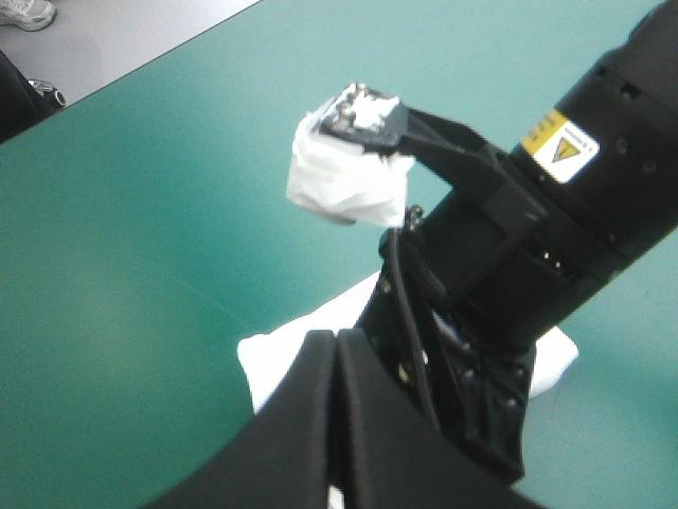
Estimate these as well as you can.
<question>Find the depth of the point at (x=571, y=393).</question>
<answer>The point at (x=571, y=393) sits about 385 millimeters away.</answer>
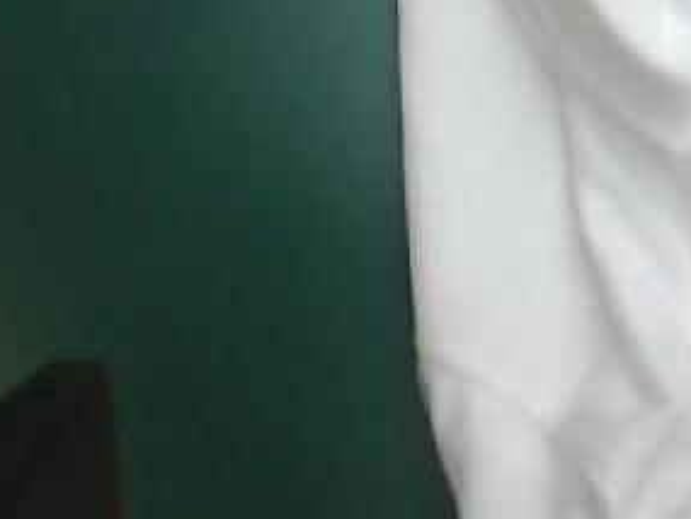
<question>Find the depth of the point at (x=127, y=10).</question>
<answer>The point at (x=127, y=10) sits about 314 millimeters away.</answer>
